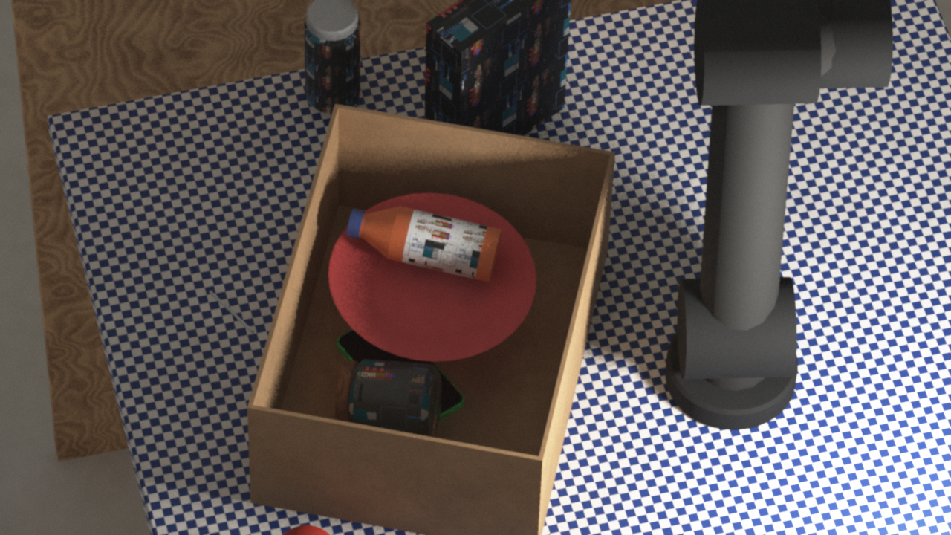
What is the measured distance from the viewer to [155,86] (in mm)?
4971

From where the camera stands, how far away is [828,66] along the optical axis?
4252mm

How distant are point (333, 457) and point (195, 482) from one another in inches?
7.35

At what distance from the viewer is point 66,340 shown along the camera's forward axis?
5.312 meters

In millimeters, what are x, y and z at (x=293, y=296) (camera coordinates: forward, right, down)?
(4466, -188, 30)

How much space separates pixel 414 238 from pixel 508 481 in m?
0.313

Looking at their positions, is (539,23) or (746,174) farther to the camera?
(539,23)

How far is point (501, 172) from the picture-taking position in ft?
15.016

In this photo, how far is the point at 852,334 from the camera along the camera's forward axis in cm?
459.5

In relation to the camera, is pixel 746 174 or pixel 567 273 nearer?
pixel 746 174

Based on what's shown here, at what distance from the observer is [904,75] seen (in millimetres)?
4811

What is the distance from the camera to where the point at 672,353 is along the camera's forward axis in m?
4.531

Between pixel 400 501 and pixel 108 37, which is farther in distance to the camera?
pixel 108 37

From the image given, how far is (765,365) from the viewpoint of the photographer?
14.602 ft

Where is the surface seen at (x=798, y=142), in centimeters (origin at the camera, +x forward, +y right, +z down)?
(475.0, 35.4, -13.7)

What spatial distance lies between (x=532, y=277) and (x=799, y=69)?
1.530 ft

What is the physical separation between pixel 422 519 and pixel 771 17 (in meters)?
0.641
